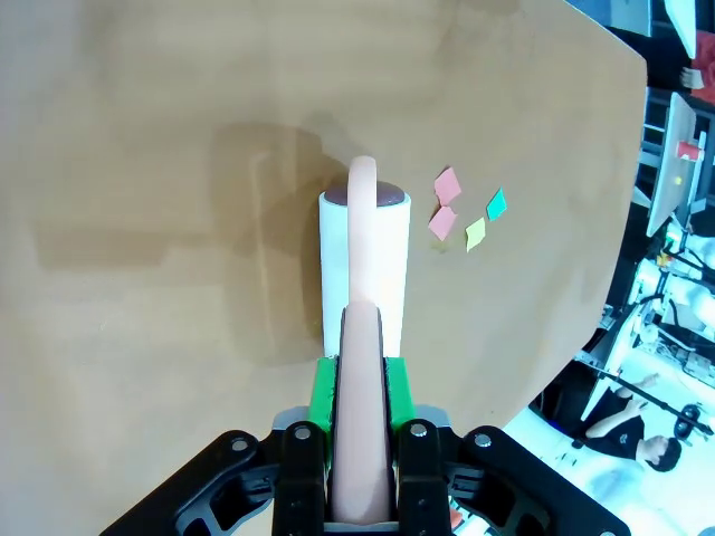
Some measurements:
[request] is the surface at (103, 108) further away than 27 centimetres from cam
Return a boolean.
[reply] False
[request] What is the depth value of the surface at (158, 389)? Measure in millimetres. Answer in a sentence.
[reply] From the viewpoint of this photo, the surface at (158, 389) is 185 millimetres away.
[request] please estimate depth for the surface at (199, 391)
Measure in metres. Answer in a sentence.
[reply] Relative to the camera, the surface at (199, 391) sits at a depth of 0.202 metres.
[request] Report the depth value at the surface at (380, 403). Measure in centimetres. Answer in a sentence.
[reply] The range from the camera to the surface at (380, 403) is 12.1 centimetres.
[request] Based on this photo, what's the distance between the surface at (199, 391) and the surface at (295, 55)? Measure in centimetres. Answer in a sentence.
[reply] The distance separating the surface at (199, 391) and the surface at (295, 55) is roughly 17.7 centimetres.
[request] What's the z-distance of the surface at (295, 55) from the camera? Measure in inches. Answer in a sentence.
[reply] Along the camera's viewing axis, the surface at (295, 55) is 6.6 inches out.
